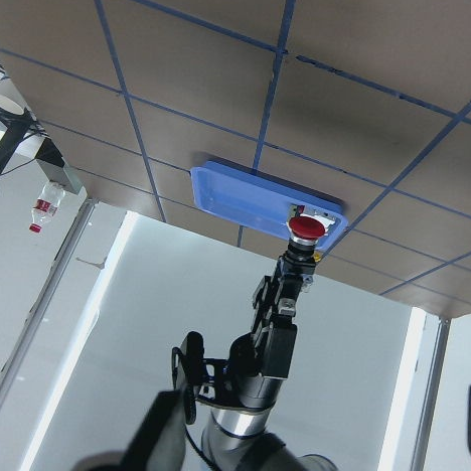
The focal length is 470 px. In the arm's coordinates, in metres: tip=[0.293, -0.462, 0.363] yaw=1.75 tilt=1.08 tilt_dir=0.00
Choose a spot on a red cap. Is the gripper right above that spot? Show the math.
Red cap: at (308, 228)
Spot straight below the gripper: above the picture
Offset right in the picture ≈ -0.057 m
Offset up in the picture ≈ -0.346 m
Picture right, in the arm's axes = (cos(yaw), sin(yaw)) = (cos(1.75), sin(1.75)) = (-0.178, 0.984)
Picture up, in the arm's axes = (-sin(yaw), cos(yaw)) = (-0.984, -0.178)
Move = offset right × picture right + offset up × picture up = -0.057 × (-0.178, 0.984) + (-0.346) × (-0.984, -0.178) = (0.351, 0.005) m
Target = tip + move = (0.293, -0.462) + (0.351, 0.005) = (0.644, -0.457) m
Length of the move = √(0.351² + 0.005²) = 0.351 m
Lined up (within 0.02 m)? 0.351 ≥ 0.02, so no
